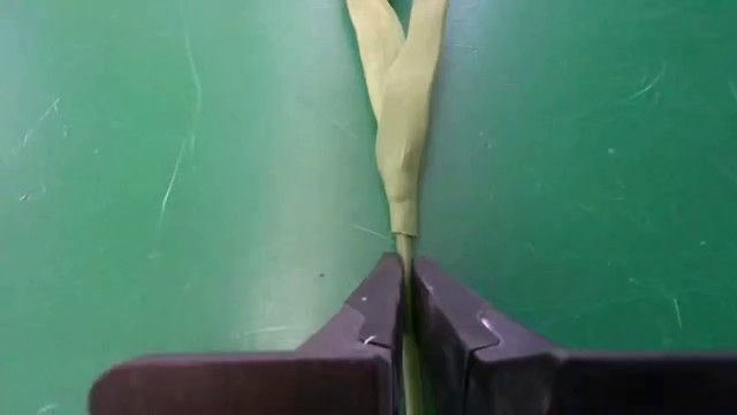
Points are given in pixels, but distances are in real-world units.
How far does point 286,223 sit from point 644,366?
89 millimetres

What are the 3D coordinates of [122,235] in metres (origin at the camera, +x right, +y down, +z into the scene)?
(-0.071, 0.007, 0.106)

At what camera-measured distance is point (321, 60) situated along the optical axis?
0.407 ft

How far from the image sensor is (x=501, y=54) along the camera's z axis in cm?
12.5

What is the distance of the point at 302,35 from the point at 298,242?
0.073 meters

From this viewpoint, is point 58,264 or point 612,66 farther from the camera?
point 612,66

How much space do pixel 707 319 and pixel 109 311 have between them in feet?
0.522

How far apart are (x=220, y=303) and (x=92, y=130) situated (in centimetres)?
7.1

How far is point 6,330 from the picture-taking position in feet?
0.320

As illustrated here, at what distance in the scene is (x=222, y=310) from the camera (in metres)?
0.099

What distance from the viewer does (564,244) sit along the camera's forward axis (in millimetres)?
104

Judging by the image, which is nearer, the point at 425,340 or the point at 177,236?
the point at 425,340

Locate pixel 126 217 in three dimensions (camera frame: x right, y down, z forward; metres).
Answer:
(-0.071, 0.002, 0.107)

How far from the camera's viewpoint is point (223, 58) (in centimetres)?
12.5

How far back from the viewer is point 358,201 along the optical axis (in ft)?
0.356

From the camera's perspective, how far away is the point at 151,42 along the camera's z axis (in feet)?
0.417
